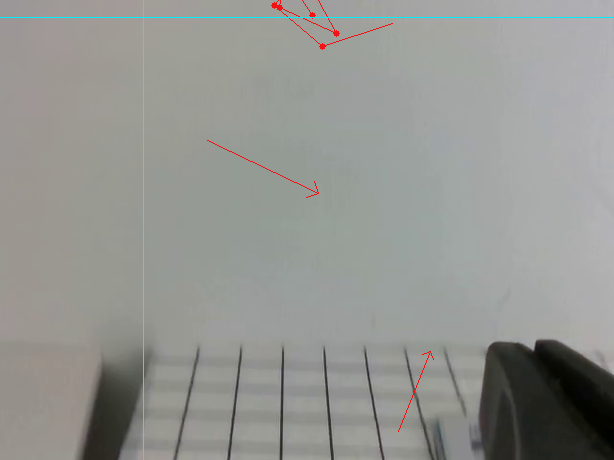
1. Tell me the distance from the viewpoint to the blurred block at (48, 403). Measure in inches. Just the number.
22.9
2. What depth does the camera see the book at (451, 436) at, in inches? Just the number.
23.2
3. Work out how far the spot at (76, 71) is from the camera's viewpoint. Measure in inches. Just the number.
19.9
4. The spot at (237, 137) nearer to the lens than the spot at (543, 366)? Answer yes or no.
No.
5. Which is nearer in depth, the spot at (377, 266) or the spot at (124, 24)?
spot at (124, 24)
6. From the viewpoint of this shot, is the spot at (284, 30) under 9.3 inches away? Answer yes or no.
No.
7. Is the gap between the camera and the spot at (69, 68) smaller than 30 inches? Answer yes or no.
Yes.
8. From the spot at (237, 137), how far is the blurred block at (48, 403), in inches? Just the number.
12.8
